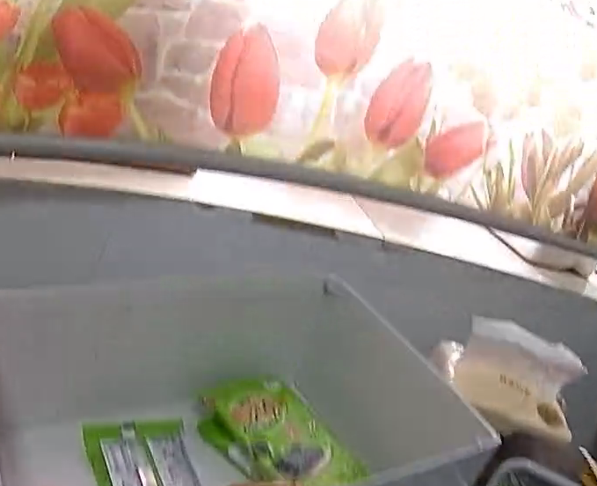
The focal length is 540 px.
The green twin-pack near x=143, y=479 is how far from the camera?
32.2 centimetres
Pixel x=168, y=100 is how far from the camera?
44.6 centimetres
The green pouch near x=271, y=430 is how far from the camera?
38.2 centimetres
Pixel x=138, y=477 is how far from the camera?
32.3 centimetres
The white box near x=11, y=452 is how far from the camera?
32.6 centimetres
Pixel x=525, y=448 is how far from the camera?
39.8 centimetres
